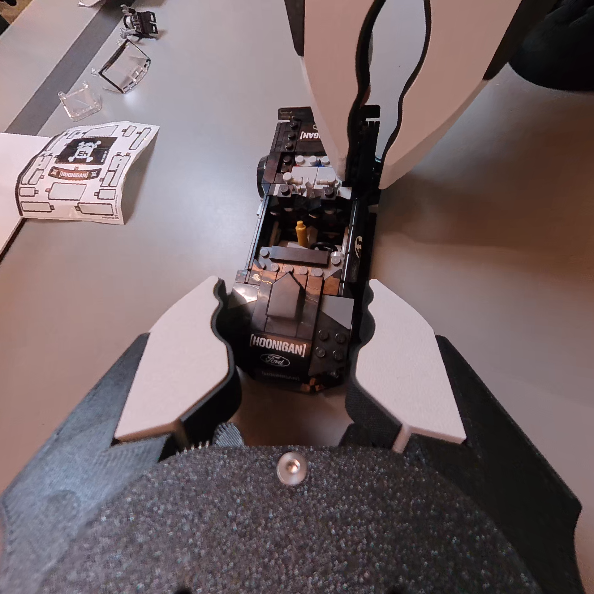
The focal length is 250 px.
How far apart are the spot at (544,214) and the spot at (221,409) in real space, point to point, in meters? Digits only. 0.197
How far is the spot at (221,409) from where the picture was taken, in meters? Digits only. 0.070
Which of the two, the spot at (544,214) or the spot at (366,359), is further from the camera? spot at (544,214)
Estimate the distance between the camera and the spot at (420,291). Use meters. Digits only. 0.144
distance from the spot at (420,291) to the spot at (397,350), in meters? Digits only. 0.076
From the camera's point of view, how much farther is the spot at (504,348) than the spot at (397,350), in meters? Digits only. 0.046
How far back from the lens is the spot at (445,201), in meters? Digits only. 0.157
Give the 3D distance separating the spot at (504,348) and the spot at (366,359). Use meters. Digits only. 0.099
